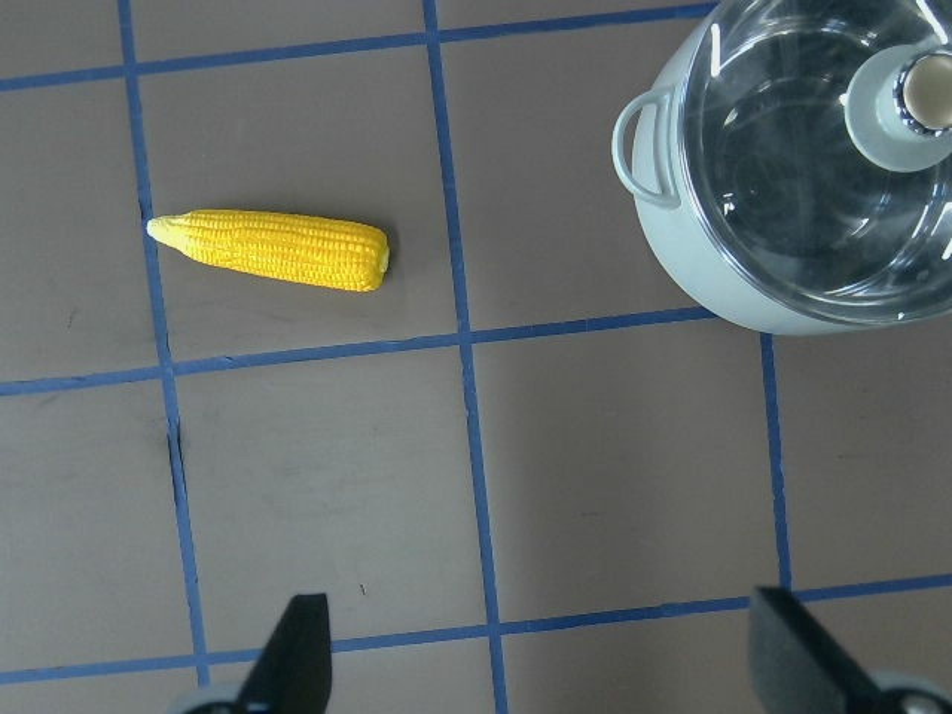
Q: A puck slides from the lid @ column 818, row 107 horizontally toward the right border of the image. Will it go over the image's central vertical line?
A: no
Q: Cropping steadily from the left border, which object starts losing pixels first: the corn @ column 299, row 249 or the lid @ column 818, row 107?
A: the corn
